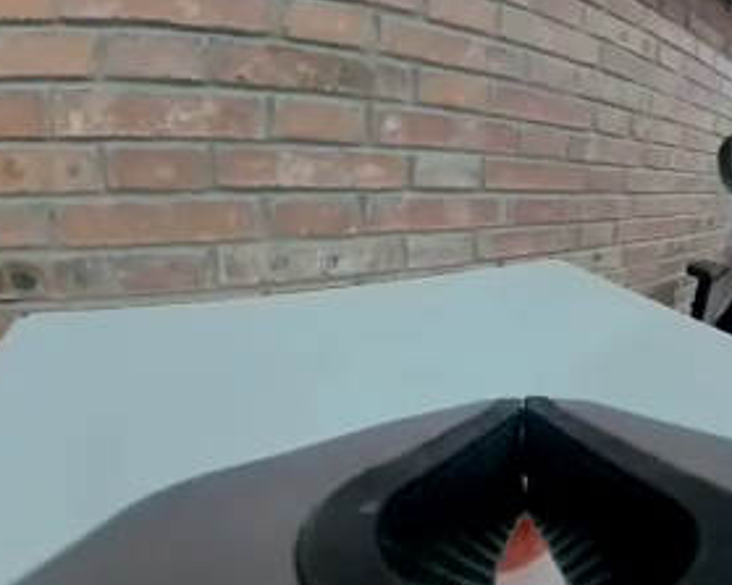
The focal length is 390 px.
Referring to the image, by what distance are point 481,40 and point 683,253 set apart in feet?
2.801

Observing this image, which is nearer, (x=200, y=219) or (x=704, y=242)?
(x=200, y=219)

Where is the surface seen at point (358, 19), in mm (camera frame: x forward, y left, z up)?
(416, 30, 316)

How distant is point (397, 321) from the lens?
18.35 inches

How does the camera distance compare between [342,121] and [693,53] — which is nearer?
[342,121]

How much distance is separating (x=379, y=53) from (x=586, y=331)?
422mm

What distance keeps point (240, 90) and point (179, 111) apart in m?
0.067

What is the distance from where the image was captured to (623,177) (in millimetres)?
650

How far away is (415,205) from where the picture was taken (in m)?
0.534

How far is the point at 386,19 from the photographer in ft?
1.393

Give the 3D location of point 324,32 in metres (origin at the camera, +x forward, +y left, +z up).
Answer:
(0.414, 0.067, 0.290)

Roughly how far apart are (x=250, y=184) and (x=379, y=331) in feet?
0.717

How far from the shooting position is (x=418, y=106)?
480 mm

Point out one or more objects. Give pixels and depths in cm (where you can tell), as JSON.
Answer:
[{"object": "apple", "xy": [518, 541]}, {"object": "brick wall", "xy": [211, 77], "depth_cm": 40.4}]

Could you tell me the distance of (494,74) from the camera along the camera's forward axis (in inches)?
19.29

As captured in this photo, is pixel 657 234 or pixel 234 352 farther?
pixel 657 234

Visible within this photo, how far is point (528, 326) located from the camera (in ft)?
1.434

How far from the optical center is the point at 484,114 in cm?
51.0
